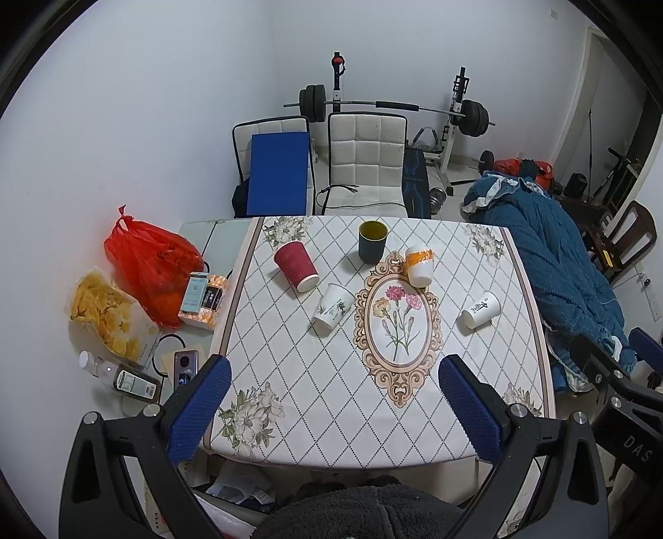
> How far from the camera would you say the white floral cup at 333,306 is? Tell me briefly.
Maybe 561 mm.
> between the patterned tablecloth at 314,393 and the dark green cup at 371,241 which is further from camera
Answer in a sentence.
The dark green cup is farther.
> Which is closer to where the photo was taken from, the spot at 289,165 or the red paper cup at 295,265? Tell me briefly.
The red paper cup at 295,265, it seems.
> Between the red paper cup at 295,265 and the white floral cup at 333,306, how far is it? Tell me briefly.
Estimated: 142 mm.
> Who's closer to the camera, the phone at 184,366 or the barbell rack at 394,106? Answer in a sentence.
The closer one is the phone.
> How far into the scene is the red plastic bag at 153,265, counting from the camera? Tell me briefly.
Roughly 529 mm from the viewpoint.
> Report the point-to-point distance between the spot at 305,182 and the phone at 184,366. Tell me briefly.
974 mm or so.
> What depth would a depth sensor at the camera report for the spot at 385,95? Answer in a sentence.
Its depth is about 1779 mm.
